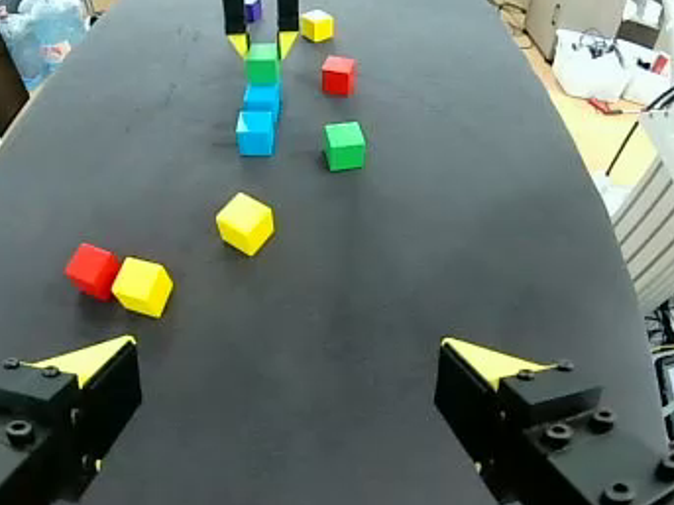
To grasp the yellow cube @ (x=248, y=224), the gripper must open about 0.040 metres.
